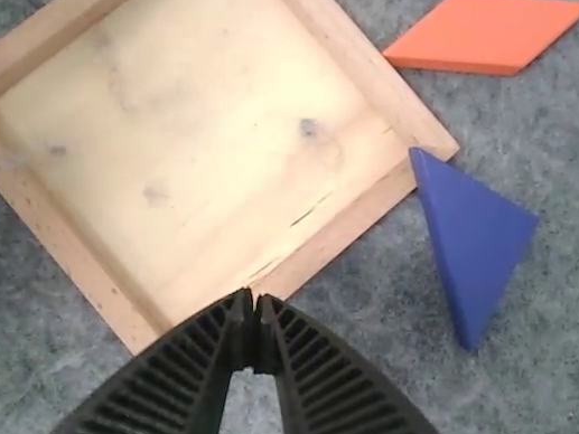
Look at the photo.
[request] Does the dark blue triangle at [472, 237] fall at a range of less than 400 millimetres from the camera?
[reply] Yep.
[request] what depth is the orange parallelogram at [483, 35] at
Answer in millimetres. A rough figure will do.
[reply] 177 millimetres.
[request] Between the surface at [155, 125] and the orange parallelogram at [483, 35], what's the distance? Answer in millimetres. A rough figure will do.
[reply] 116 millimetres.
